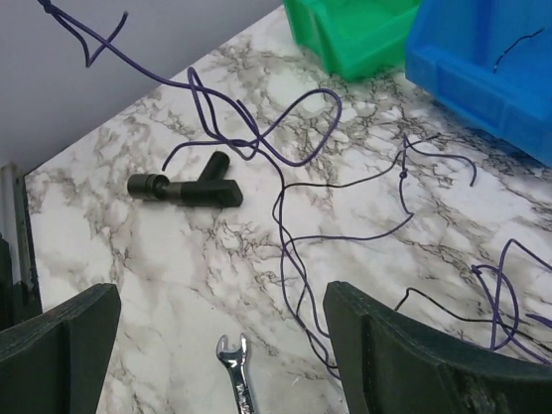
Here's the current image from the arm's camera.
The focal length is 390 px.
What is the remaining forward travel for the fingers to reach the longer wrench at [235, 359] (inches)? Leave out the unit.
1.2
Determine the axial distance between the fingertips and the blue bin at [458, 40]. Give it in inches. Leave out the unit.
9.9
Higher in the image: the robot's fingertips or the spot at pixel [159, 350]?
The robot's fingertips.
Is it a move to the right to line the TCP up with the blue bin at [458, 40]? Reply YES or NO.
YES.
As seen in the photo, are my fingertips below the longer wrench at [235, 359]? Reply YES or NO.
NO.
